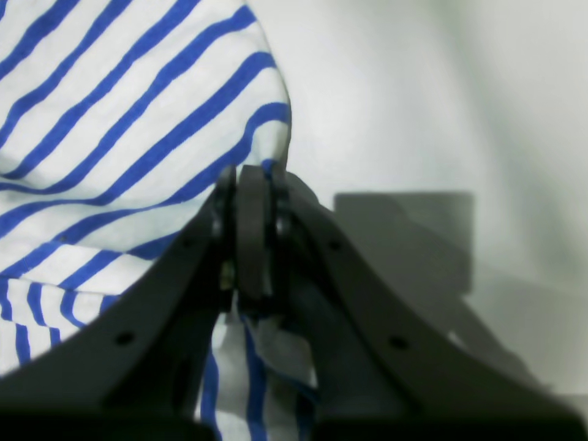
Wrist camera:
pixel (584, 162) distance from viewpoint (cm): 10.9
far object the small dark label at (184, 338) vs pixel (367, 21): small dark label not found
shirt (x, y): (51, 123)
